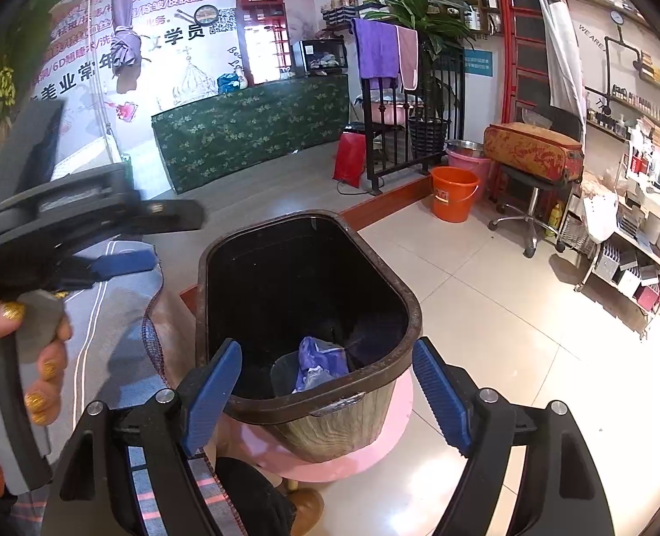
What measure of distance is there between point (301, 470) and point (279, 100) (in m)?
2.488

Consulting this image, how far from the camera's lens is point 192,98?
6.219 feet

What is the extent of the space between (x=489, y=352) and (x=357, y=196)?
1.038 m

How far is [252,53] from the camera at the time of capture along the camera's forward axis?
190.2cm

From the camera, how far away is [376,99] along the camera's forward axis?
115.7 cm

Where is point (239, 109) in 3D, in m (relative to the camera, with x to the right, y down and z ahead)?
(-0.742, -1.312, 1.868)

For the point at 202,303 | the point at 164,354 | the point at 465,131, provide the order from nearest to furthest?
the point at 164,354 → the point at 202,303 → the point at 465,131

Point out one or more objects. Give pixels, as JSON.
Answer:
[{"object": "clear cup", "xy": [286, 373]}]

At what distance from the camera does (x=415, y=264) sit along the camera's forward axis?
1.167 meters

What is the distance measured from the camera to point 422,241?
1.293 m

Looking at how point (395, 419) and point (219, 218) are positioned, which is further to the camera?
point (219, 218)

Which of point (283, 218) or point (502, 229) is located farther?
point (502, 229)

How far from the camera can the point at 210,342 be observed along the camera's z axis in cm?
22.9

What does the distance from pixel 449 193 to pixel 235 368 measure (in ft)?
4.753

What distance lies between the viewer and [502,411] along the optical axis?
0.198 ft

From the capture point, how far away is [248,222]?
4.494ft

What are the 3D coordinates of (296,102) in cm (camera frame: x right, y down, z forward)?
(-30.1, -150.3, 211.2)

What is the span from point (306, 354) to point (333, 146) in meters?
2.291
